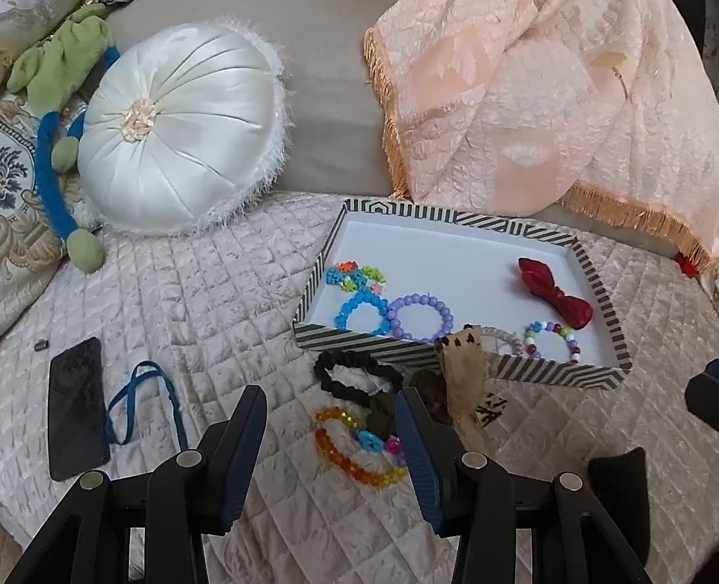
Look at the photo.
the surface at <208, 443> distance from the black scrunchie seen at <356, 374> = 215 mm
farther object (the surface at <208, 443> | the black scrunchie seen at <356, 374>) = The black scrunchie seen at <356, 374>
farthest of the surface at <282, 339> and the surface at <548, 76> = The surface at <548, 76>
